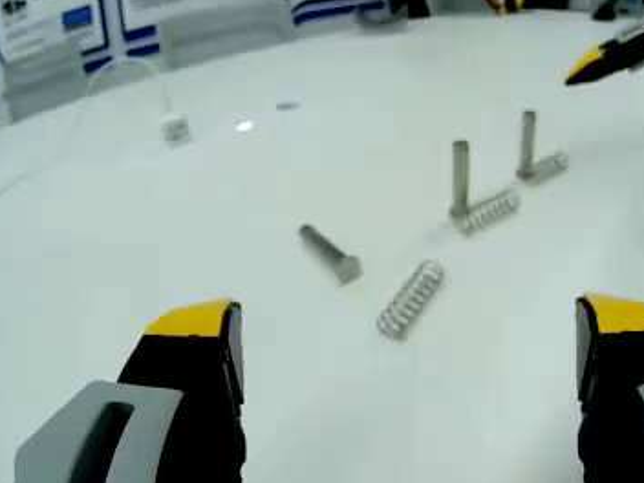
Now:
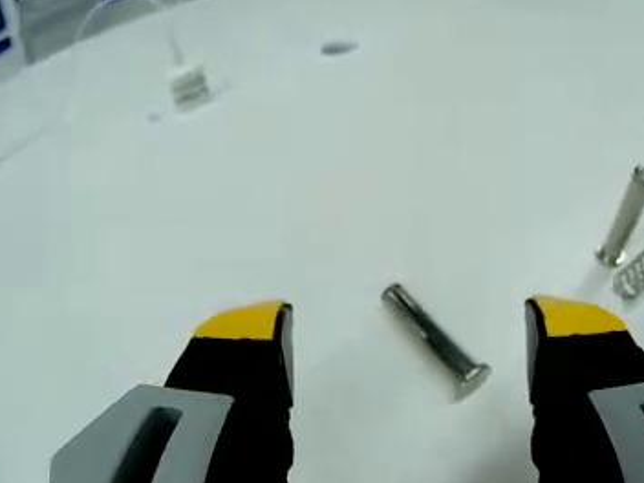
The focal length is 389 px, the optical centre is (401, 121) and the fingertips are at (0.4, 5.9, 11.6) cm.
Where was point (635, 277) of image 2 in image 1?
[475, 220]
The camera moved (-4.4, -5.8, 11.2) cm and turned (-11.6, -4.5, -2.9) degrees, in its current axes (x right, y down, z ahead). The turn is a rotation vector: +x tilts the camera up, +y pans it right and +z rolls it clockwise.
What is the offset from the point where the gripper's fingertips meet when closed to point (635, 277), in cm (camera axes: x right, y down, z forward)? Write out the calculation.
Match in image 1: (475, 220)
Lens distortion: too large to triangulate
Depth ≈ 15.9 cm
Right of the camera ≈ 11.8 cm
Down from the camera ≈ 7.9 cm
From the fingertips = (right, down, depth) − fingertips = (11.8, 7.9, 15.9) − (0.4, 5.9, 11.6) = (11.4, 2.0, 4.3) cm
Between the fingers? no
